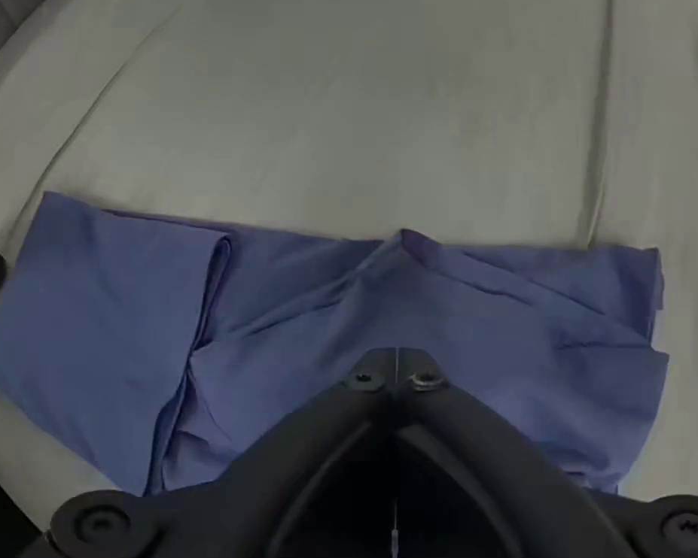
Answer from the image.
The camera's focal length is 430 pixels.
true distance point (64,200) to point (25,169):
0.133 metres
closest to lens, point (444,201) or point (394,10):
point (444,201)
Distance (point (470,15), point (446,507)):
0.370 metres
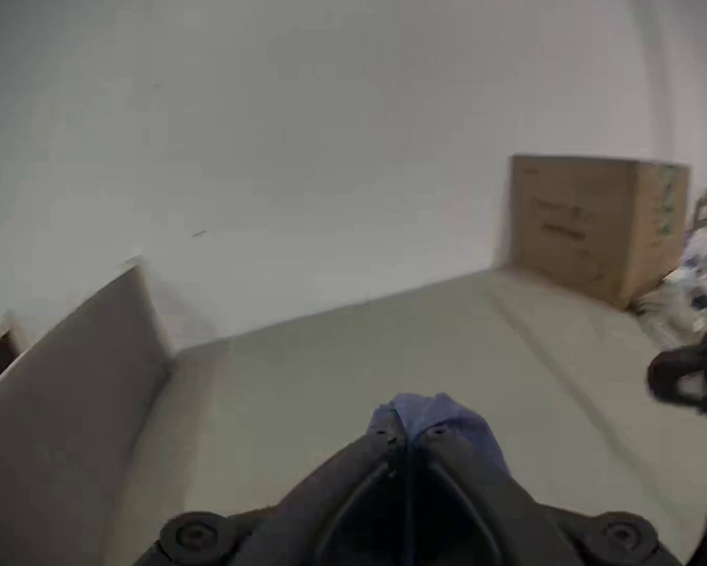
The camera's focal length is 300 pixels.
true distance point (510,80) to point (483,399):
1.231 metres
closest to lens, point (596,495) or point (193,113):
point (596,495)
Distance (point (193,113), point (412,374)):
1.049 metres
